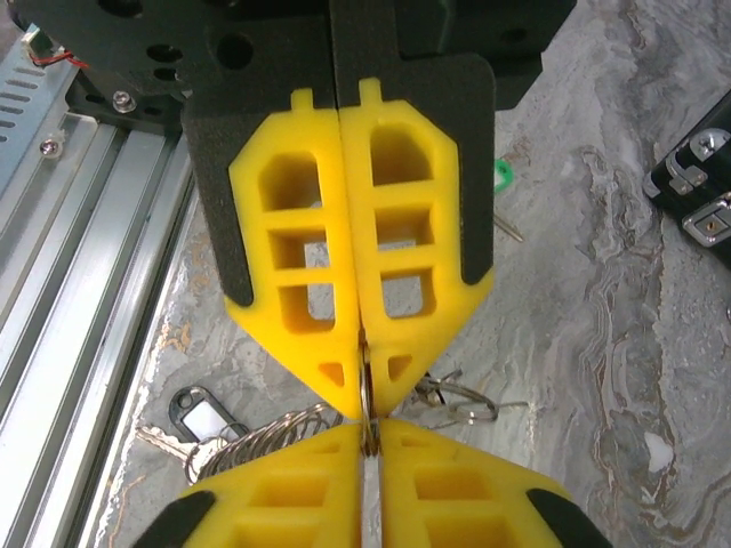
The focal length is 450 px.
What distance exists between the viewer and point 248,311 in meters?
0.083

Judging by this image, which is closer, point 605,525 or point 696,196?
point 605,525

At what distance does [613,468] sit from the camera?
248 millimetres

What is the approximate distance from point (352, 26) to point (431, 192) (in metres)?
0.029

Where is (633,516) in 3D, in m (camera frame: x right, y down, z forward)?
(0.144, 0.131, 0.239)

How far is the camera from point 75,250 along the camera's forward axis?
0.796 feet

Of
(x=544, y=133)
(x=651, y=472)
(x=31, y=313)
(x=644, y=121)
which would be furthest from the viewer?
(x=644, y=121)

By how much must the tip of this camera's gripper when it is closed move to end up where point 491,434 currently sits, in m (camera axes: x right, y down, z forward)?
(0.067, 0.052, 0.150)

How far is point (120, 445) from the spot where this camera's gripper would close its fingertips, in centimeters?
17.1

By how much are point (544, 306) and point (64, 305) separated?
27.5 cm

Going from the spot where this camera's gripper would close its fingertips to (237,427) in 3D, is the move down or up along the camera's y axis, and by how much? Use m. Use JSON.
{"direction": "down", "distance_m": 0.040}

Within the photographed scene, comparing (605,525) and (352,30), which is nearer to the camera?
(352,30)

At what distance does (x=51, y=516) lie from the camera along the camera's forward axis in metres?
0.193

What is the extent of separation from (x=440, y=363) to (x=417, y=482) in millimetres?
187

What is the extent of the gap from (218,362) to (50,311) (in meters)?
0.090

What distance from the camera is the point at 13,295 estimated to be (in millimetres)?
227

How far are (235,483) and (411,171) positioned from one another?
0.060m

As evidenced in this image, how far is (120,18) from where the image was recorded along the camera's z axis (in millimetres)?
73

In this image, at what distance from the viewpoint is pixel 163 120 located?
277 millimetres

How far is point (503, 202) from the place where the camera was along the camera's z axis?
0.311 m

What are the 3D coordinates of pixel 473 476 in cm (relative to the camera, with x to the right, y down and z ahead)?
(1.7, 3.2, 7.0)

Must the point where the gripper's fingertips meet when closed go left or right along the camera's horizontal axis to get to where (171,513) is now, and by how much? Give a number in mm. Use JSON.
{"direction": "left", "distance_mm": 28}

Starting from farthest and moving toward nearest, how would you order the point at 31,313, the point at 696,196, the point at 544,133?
the point at 544,133
the point at 696,196
the point at 31,313

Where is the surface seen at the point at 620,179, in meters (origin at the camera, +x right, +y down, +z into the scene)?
(0.196, -0.073, 0.342)

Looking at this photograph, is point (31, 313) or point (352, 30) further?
point (31, 313)

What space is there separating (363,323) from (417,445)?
24 millimetres

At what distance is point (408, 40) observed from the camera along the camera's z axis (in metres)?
0.069
